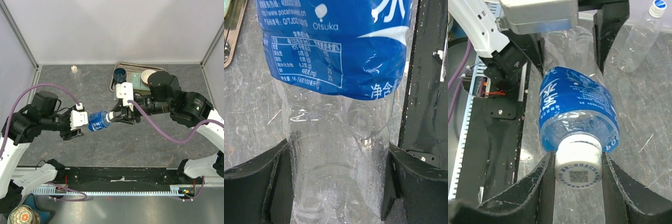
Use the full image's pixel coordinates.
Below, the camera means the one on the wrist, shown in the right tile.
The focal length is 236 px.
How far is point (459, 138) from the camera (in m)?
0.53
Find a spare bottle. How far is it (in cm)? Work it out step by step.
Location: (639, 33)
Edge pixels: (631, 29), (654, 42)
Apparent span = √((654 - 631)² + (42 - 29)²) = 26 px
Real span ≈ 6.3 cm
Depth = focal length × real span / apparent span = 236 × 6.3 / 26 = 57.2 cm
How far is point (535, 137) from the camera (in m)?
0.56
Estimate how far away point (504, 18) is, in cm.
17.9
